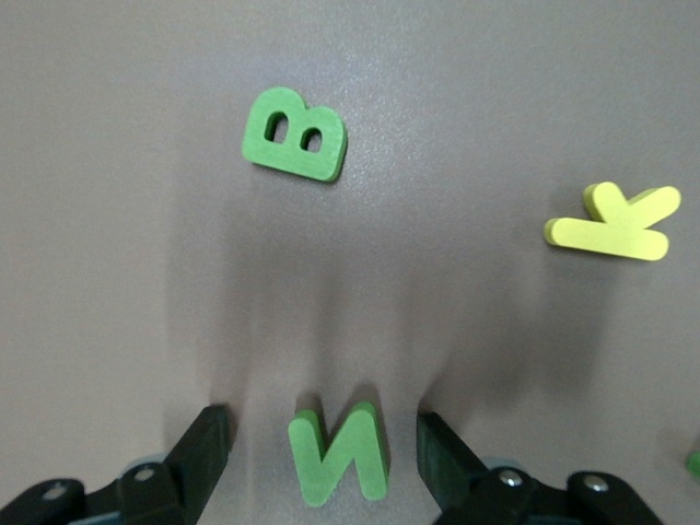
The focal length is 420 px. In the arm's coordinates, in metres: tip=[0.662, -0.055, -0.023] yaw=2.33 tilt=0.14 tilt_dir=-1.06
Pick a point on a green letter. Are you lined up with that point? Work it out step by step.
Green letter: pixel (322, 469)
Where the gripper would land: (324, 418)
Gap right in the image ≈ 0.004 m
Gap up in the image ≈ -0.008 m
Image right, in the arm's axes = (cos(yaw), sin(yaw)) = (cos(2.33), sin(2.33)) = (-0.688, 0.725)
Image up, in the arm's axes = (-sin(yaw), cos(yaw)) = (-0.725, -0.688)
Move = gap right * image right + gap up * image up = 0.004 * (-0.688, 0.725) + (-0.008) * (-0.725, -0.688) = (0.003, 0.008) m
New position = tip + move = (0.662, -0.055) + (0.003, 0.008) = (0.665, -0.047) m
Length of the move = sqrt(0.003^2 + 0.008^2) = 0.009 m
Lined up (within 0.02 m)? 0.009 < 0.02, so yes
